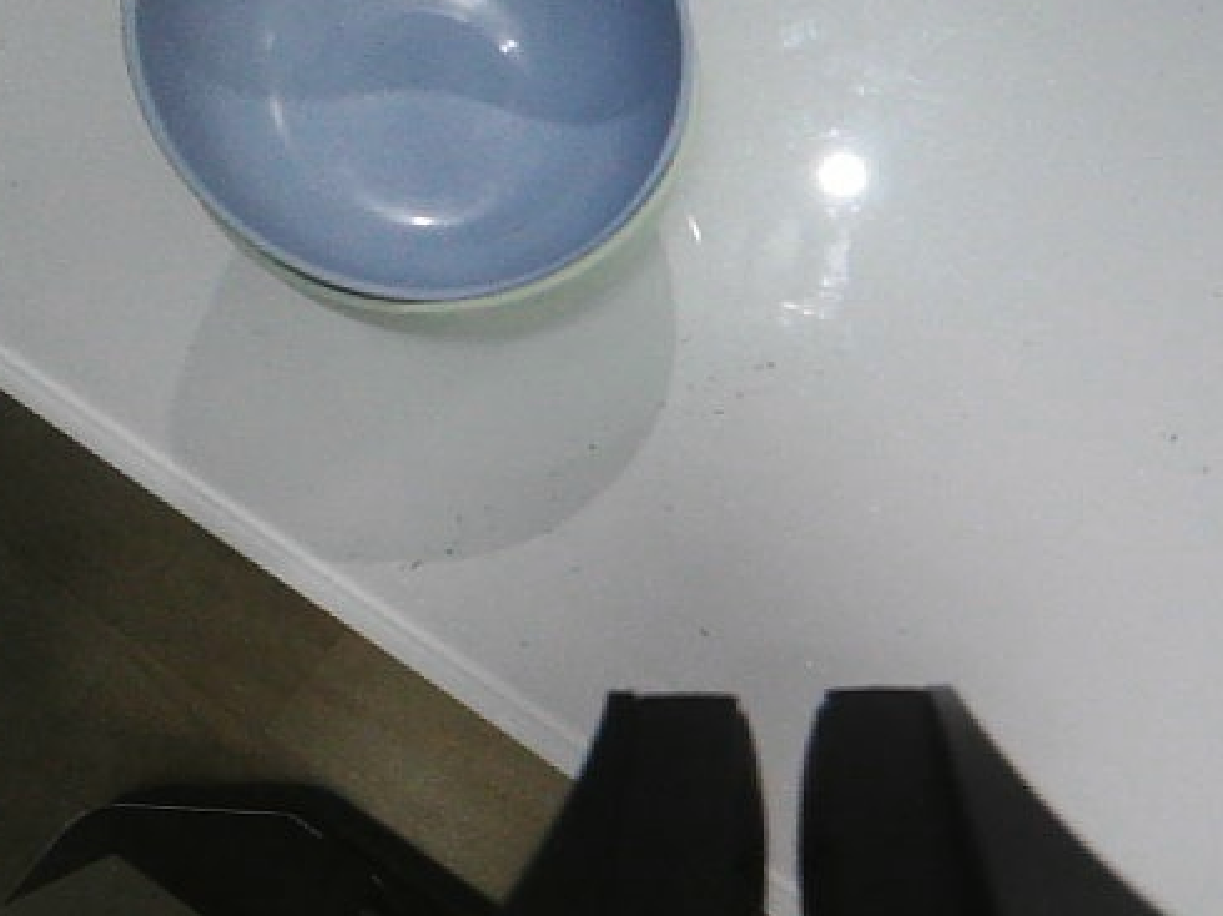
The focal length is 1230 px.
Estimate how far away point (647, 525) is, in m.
0.344
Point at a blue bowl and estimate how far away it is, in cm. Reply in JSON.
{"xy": [418, 81], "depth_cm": 35.9}
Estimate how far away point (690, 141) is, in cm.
38.8
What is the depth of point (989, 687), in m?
0.332
